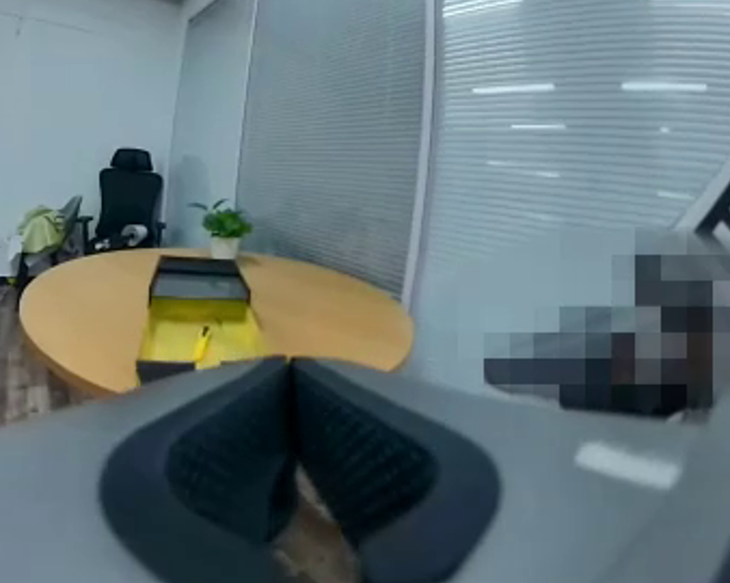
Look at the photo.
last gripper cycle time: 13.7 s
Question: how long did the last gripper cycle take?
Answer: The last gripper cycle took 13.7 s.

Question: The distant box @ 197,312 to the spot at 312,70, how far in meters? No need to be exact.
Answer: 1.2 meters

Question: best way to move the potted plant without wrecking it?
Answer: grip the pot, keep it upright

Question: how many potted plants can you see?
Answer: just one

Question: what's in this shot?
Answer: A gripper camera view of an office with a round wooden table holding an open yellow-lined box and a potted plant, with chairs and glass partitions with blinds behind.

